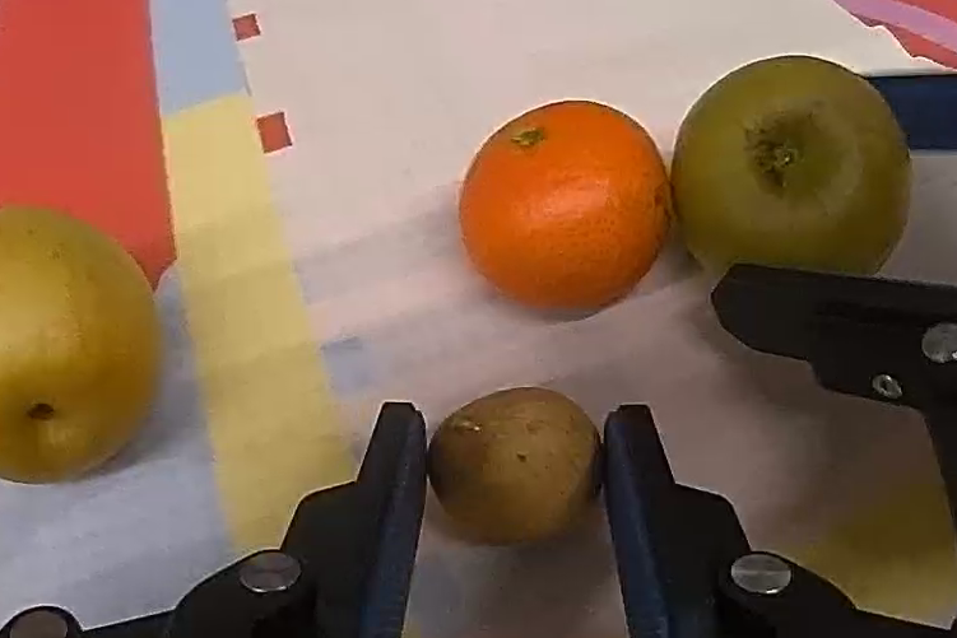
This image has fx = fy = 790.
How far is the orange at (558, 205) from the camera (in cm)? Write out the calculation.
Physical size ≈ 3.9 cm
Edge pixels: (459, 205), (669, 205)
Size in the image = 669 - 459 = 210 px
Distance = focal length · physical size / size in the image = 790 · 3.9 / 210 = 14.7 cm
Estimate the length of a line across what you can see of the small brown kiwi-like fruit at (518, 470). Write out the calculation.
Physical size ≈ 2.4 cm
Edge pixels: (493, 394), (541, 538)
Size in the image = √((541 - 493)² + (538 - 394)²) = 152 px
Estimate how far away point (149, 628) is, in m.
0.07
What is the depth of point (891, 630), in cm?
7.0
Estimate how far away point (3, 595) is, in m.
0.11
